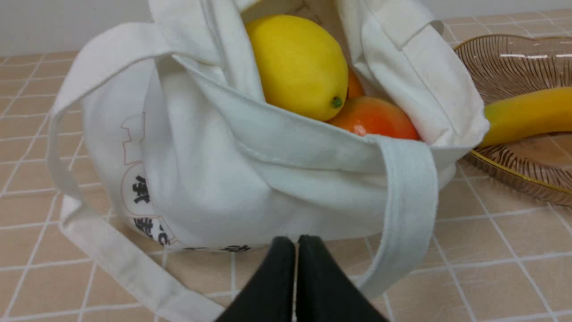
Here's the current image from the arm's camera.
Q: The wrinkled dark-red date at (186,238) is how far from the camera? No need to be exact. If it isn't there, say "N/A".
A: N/A
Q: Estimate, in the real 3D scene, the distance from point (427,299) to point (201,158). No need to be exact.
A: 16cm
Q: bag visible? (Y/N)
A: Y
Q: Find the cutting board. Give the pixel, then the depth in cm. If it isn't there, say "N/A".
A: N/A
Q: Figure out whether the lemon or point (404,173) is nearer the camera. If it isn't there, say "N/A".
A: Point (404,173)
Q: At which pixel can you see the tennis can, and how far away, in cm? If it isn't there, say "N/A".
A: N/A
